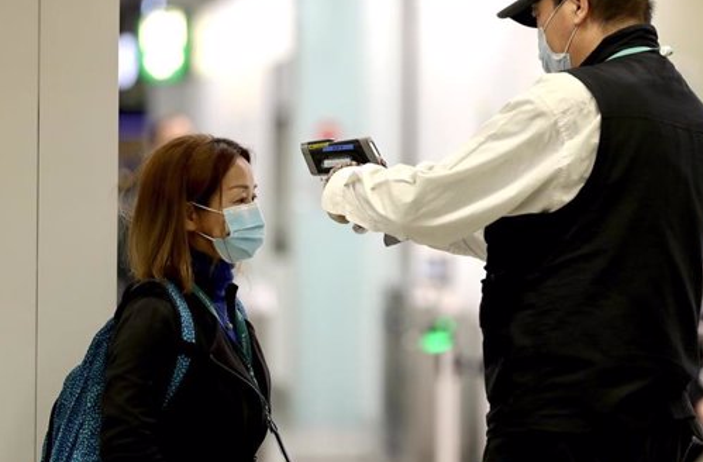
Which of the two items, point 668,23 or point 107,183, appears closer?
point 107,183

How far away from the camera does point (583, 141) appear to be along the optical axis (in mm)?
6460

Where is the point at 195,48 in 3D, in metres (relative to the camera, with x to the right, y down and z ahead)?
(-1.22, -1.42, 27.59)

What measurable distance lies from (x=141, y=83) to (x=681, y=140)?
20360 mm

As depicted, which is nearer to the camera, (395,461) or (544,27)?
(544,27)

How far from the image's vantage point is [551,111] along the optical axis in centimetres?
643

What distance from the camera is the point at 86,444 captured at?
701 cm

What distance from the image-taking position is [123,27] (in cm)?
2712

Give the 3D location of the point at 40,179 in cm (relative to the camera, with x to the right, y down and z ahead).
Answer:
(-71, -12, 812)

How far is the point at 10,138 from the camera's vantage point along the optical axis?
8.09m

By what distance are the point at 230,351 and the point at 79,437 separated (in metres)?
0.36

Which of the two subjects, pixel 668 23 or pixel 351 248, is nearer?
pixel 668 23

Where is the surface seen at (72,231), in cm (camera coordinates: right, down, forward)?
(-64, 0, 812)

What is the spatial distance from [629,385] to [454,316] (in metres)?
13.3

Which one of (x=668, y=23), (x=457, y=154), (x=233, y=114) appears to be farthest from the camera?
(x=233, y=114)

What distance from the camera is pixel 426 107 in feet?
77.6

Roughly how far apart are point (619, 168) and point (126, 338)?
3.22 feet

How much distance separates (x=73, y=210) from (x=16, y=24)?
447mm

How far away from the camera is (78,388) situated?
7074 millimetres

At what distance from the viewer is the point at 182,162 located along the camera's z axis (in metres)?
7.16

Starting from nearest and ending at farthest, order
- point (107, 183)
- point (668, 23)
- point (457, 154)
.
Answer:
point (457, 154) → point (107, 183) → point (668, 23)

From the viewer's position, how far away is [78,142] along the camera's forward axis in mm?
8139

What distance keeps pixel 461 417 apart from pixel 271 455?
3.67 ft
